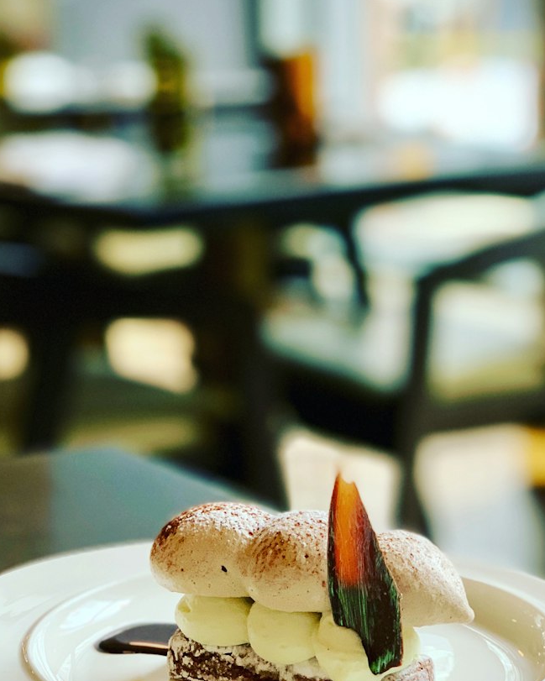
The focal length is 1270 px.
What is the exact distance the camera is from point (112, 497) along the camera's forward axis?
1010mm

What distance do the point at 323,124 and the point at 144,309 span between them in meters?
1.29

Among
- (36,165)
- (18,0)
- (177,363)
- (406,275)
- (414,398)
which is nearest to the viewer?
(414,398)

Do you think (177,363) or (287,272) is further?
(177,363)

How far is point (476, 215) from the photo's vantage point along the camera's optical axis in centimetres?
458

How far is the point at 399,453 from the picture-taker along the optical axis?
2153mm

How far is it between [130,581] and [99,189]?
1.81 meters

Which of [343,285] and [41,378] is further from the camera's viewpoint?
[343,285]

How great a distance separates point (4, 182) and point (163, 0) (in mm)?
3970

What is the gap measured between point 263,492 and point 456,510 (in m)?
1.06

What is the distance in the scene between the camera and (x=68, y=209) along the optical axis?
2.34 metres

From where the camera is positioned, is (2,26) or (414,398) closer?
(414,398)

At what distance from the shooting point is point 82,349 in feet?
8.36

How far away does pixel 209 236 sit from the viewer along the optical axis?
2633 millimetres

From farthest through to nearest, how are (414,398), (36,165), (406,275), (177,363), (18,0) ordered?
(18,0)
(177,363)
(406,275)
(36,165)
(414,398)

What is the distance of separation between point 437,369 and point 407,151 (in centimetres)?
85

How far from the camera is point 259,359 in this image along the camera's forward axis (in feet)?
7.35

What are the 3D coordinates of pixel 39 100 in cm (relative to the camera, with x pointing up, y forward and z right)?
(101, 539, -98)

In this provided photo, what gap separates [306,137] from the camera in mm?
3017

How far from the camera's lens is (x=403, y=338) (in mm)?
2465

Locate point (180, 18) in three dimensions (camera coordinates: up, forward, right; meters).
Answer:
(1.64, 6.52, -0.47)

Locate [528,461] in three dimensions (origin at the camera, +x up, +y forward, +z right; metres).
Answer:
(-0.33, 3.42, 0.69)

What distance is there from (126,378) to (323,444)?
0.91 m
